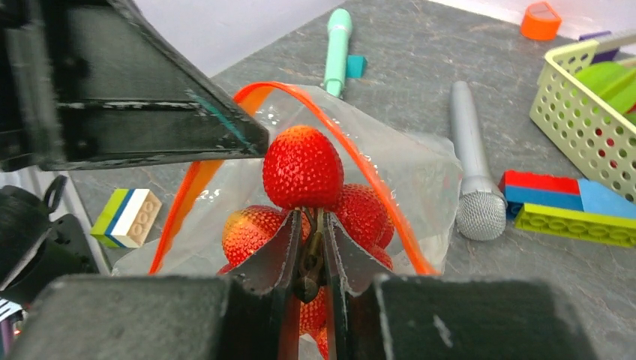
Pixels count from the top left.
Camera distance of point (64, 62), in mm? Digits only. 113
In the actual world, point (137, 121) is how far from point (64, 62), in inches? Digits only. 1.2
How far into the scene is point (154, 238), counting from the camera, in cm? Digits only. 38.3
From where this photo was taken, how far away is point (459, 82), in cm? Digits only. 43.7
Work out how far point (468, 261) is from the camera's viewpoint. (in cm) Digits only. 31.1
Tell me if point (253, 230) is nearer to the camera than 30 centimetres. Yep
